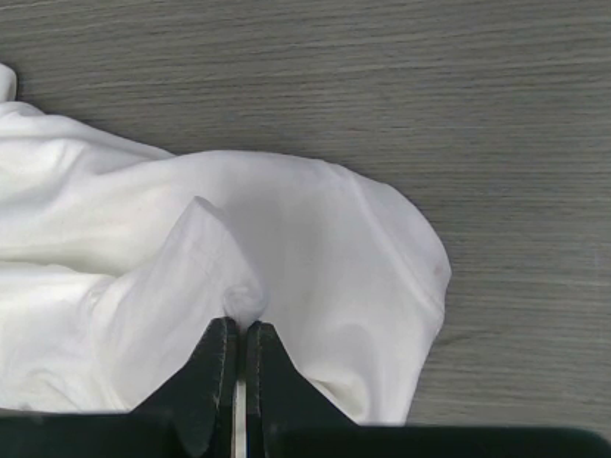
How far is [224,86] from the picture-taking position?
0.320 meters

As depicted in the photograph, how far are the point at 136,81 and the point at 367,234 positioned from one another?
164 millimetres

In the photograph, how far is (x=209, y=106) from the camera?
0.321 metres

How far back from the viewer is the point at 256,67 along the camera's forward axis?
1.038 feet

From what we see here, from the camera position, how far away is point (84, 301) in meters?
0.306

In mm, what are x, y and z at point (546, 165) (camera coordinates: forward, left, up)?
(288, -115, 30)

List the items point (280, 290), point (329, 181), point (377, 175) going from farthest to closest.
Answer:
point (377, 175) > point (329, 181) > point (280, 290)

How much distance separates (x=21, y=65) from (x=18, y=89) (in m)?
0.014

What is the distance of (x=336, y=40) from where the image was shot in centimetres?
30.8

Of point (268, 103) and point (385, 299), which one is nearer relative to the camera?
point (385, 299)

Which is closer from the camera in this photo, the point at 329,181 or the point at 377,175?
the point at 329,181

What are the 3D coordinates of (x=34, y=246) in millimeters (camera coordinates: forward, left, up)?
(314, 153, -10)

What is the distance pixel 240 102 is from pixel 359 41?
0.229 feet

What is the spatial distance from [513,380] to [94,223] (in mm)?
231

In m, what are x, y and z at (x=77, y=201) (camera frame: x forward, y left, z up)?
(0.301, 0.122, 0.015)

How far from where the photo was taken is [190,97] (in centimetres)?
32.4

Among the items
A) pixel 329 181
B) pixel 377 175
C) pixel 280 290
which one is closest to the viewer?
pixel 280 290

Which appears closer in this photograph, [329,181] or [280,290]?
[280,290]

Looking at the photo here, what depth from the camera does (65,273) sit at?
0.307 metres

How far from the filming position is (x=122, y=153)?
1.007 ft

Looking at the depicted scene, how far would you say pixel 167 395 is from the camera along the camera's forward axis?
0.090 m

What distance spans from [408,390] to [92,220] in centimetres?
18.5

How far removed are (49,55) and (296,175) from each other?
0.595ft
